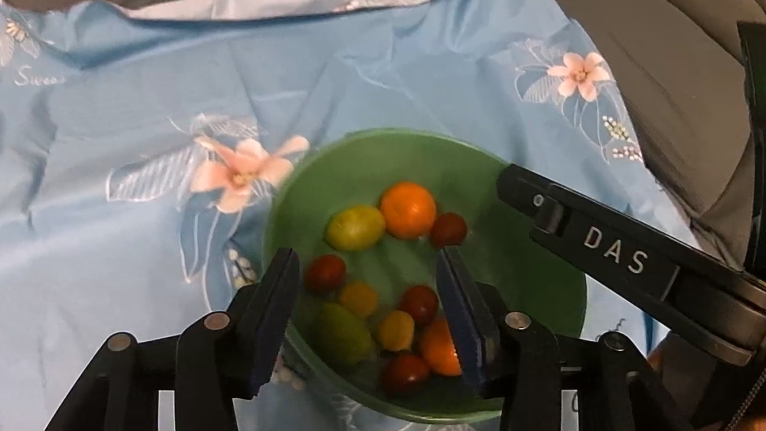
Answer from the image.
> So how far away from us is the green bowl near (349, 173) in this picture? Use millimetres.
253 millimetres
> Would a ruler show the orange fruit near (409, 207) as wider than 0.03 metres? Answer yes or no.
Yes
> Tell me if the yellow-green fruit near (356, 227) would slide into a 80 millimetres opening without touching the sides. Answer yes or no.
Yes
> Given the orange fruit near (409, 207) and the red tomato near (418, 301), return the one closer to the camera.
The red tomato
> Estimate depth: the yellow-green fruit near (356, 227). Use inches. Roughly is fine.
10 inches
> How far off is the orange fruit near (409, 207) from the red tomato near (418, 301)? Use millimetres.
73 millimetres
